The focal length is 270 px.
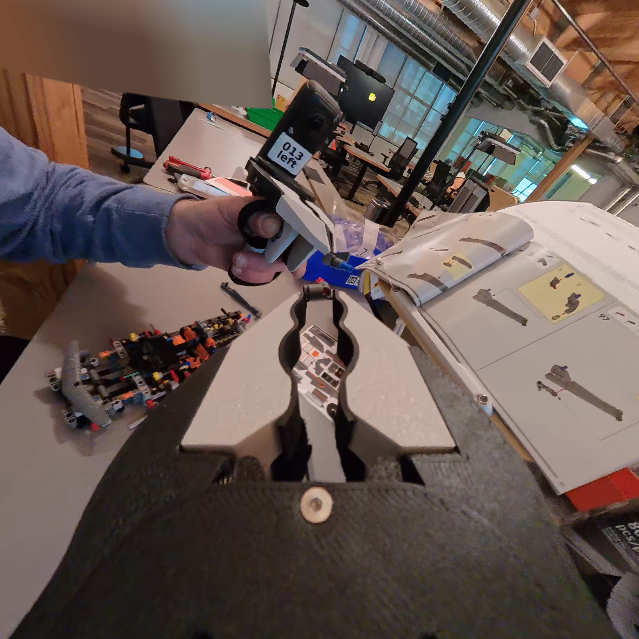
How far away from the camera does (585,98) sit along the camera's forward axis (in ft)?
14.74

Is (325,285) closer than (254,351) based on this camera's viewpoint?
No

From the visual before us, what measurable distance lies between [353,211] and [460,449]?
0.62 m

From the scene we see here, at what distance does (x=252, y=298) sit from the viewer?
53.8 cm

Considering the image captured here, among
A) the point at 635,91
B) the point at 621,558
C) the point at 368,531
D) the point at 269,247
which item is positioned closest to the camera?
the point at 368,531

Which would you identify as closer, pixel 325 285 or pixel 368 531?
pixel 368 531

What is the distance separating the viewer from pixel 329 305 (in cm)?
63.1

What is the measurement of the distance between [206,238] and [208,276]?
0.850ft

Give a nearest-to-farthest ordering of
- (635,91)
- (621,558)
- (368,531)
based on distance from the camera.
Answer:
1. (368,531)
2. (621,558)
3. (635,91)

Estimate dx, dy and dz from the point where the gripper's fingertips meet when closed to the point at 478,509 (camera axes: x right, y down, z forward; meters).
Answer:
(0.031, 0.052, -0.100)

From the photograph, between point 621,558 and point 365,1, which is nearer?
point 621,558

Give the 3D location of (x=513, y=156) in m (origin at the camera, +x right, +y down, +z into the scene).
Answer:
(1.410, -1.185, 1.953)

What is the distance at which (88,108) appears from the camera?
277.2 centimetres

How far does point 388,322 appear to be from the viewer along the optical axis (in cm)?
68.8

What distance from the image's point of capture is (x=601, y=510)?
1.042ft

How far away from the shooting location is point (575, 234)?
39.8 centimetres

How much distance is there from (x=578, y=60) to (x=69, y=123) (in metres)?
6.96

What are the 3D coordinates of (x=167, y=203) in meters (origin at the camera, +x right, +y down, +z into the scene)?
(-0.166, -0.127, 0.294)

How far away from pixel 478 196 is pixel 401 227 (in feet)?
10.23

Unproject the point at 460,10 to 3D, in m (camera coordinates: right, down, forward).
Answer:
(1.925, -4.215, 3.653)

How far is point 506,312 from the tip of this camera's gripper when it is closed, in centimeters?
30.8

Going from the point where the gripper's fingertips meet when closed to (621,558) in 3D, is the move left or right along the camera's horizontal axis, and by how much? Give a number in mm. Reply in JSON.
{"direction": "right", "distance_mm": 326}

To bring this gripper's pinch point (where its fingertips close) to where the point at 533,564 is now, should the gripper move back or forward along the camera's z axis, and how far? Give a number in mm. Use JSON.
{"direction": "back", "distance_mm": 107}

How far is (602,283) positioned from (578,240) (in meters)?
0.09

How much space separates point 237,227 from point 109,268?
0.32 m

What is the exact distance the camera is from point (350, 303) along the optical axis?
0.393 ft

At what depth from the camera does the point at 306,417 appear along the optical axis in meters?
0.40
